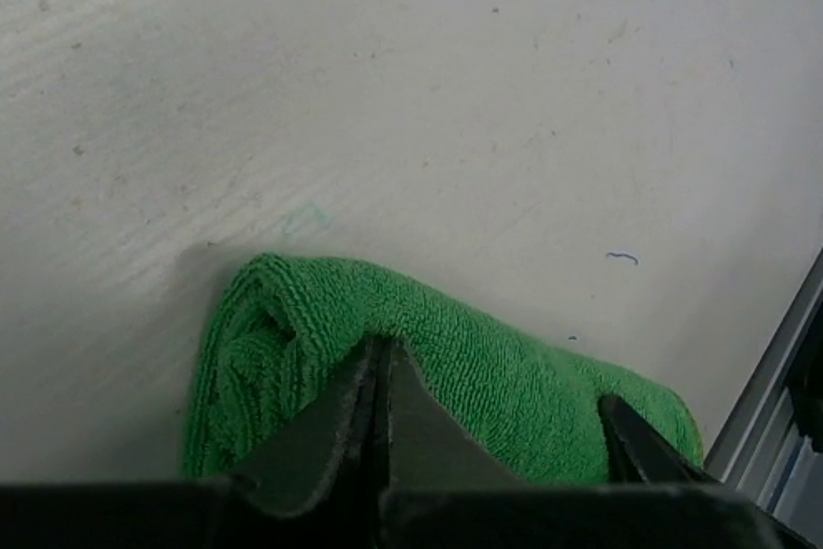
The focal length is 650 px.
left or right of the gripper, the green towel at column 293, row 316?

Pretty sure it's left.

